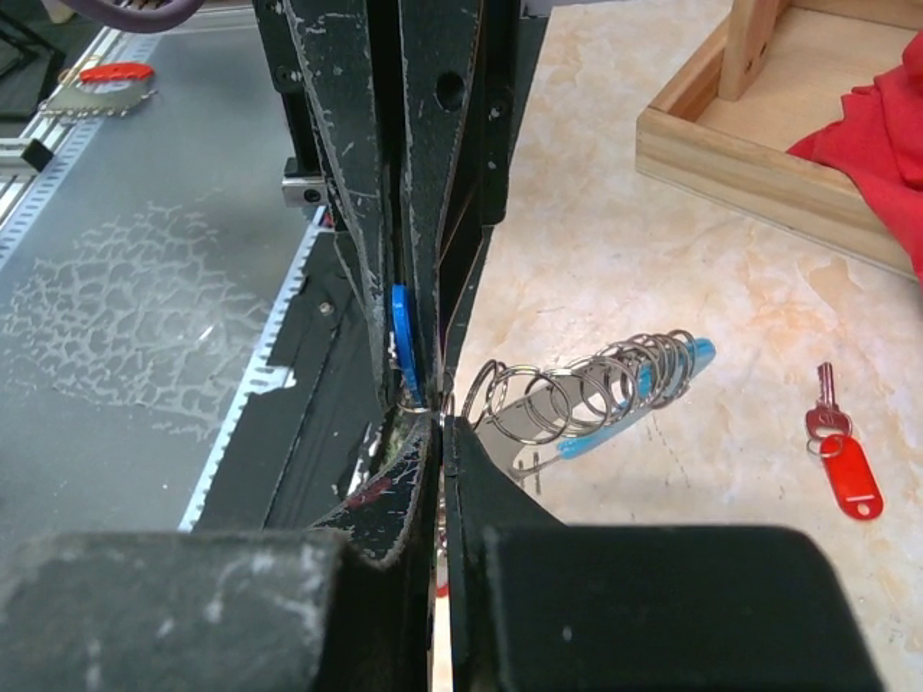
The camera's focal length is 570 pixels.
fingertip-to-red tag at (851, 476) lateral offset (cm): right by 22.5
fingers to the red tag at (851, 476) forward along the gripper's axis (cm): 6.8
